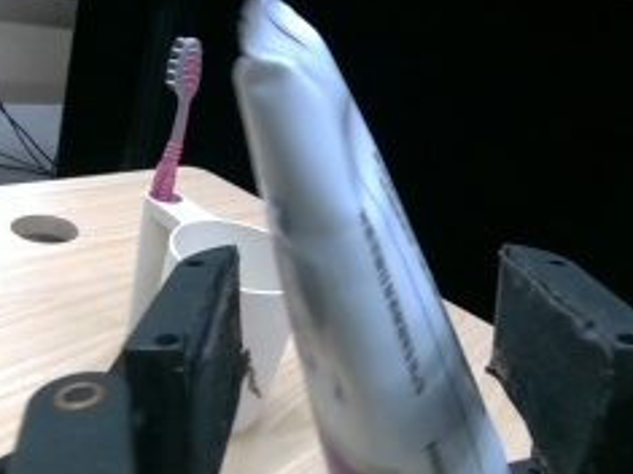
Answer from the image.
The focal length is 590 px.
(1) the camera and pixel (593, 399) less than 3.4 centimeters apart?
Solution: No.
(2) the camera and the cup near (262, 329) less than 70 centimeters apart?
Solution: Yes.
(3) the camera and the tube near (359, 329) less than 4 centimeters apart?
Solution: No.
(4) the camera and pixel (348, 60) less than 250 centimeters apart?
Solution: Yes.
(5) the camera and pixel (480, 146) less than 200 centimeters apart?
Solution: Yes.
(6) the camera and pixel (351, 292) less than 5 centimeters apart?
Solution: No.
